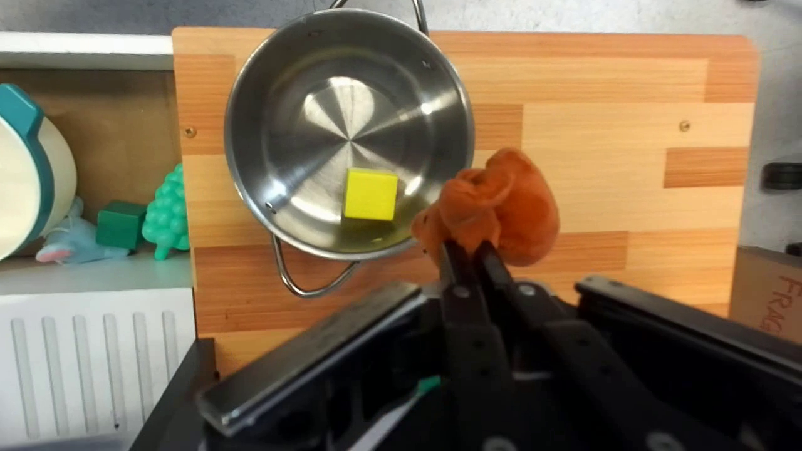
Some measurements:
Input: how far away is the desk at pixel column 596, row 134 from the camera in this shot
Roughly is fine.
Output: Roughly 32 cm.
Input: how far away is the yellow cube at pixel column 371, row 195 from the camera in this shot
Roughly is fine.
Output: Roughly 28 cm.
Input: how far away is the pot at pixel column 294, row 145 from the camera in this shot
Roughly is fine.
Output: Roughly 30 cm.
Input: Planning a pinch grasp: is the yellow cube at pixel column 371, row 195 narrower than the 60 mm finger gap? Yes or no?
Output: Yes.
